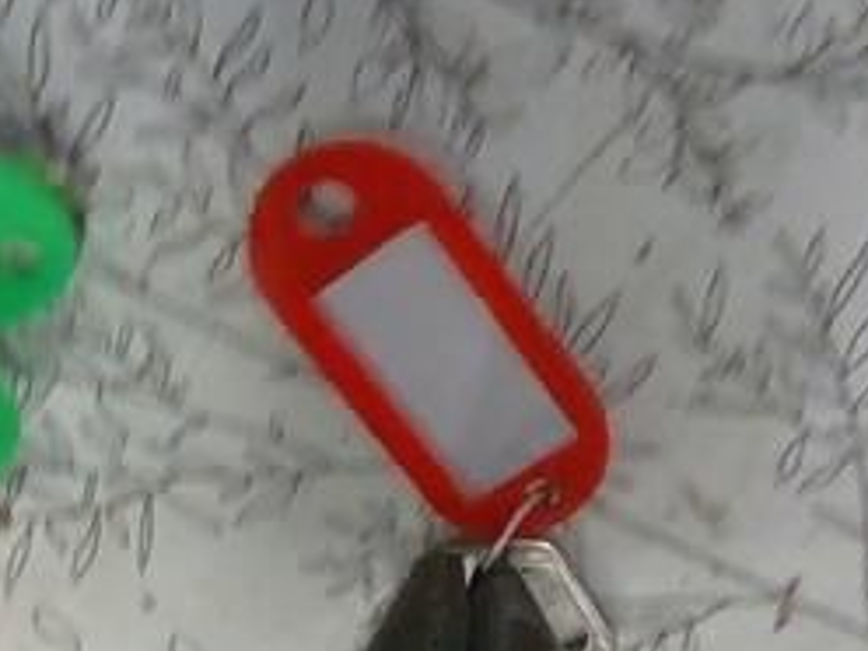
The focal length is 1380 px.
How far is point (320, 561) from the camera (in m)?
0.16
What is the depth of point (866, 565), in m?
0.16
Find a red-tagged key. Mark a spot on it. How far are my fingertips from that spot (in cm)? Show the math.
Where the fingertips would meet: at (471, 596), depth ≈ 14.9 cm
Red-tagged key: at (369, 260), depth ≈ 13.8 cm
Forward = object depth − fingertip depth = 13.8 − 14.9 = -1.1 cm
Right of the fingertips ≈ -1.0 cm
Down from the fingertips ≈ -3.5 cm
Distance = √(forward² + right² + down²) = √((-1.1)² + (-1.0)² + (-3.5)²) = 3.8 cm
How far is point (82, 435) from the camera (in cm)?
14.8
